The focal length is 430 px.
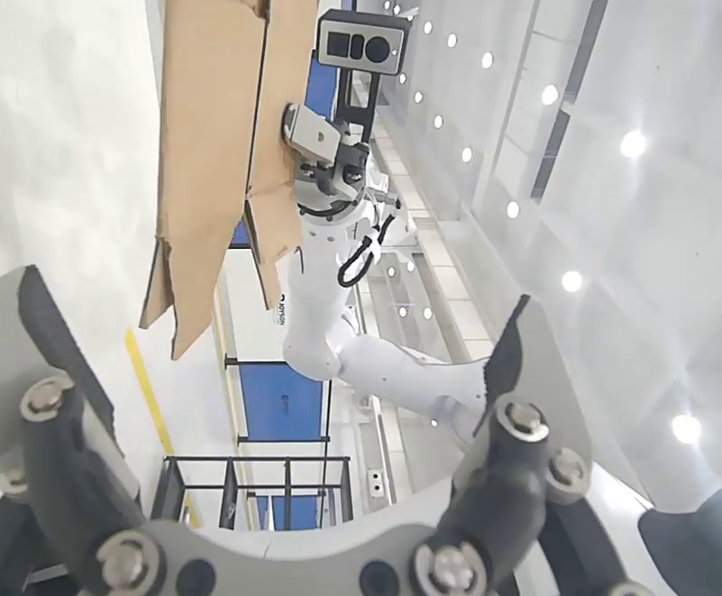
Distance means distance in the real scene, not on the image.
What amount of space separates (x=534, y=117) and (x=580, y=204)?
118.5 centimetres

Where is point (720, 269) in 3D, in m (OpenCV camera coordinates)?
(2.760, -0.225, 3.605)

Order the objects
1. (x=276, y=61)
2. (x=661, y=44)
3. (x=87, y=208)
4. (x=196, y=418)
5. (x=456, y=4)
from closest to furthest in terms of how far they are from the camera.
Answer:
(x=276, y=61), (x=87, y=208), (x=196, y=418), (x=661, y=44), (x=456, y=4)

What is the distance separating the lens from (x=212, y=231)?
0.561 feet

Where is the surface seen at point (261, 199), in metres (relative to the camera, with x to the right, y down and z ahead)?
(-0.050, -0.050, 0.215)

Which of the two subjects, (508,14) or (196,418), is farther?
(508,14)

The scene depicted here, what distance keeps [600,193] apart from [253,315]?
11.766 ft

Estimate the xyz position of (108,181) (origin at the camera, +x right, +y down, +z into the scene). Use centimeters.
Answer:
(-27.2, -12.6, 42.5)

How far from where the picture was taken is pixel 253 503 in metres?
3.468

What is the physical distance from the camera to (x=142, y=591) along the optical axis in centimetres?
5.1

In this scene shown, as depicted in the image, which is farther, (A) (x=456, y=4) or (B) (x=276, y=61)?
(A) (x=456, y=4)

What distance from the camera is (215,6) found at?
0.406 ft

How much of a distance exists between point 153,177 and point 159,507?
233.6cm

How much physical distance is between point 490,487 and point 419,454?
542.6cm

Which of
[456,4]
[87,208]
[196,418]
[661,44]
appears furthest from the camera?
[456,4]

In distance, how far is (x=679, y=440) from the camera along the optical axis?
13.163 feet

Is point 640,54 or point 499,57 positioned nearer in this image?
point 640,54

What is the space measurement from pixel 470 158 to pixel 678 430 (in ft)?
12.773

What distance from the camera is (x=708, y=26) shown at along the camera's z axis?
337.3cm

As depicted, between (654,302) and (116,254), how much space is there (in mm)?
4642

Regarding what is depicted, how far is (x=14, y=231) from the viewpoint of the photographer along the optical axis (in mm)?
268

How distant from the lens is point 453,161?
21.836 ft

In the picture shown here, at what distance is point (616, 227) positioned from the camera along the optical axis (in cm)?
437.0
